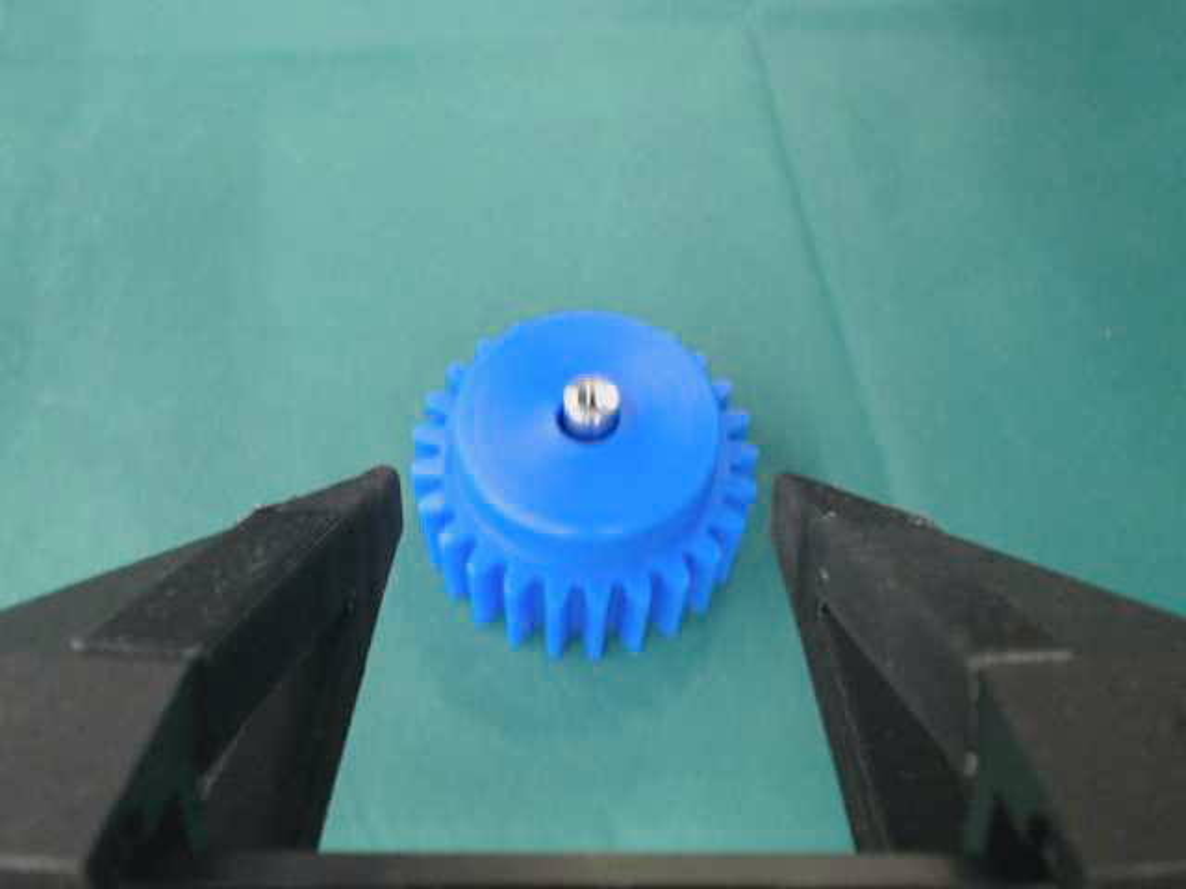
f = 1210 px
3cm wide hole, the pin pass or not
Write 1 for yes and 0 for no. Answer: 1
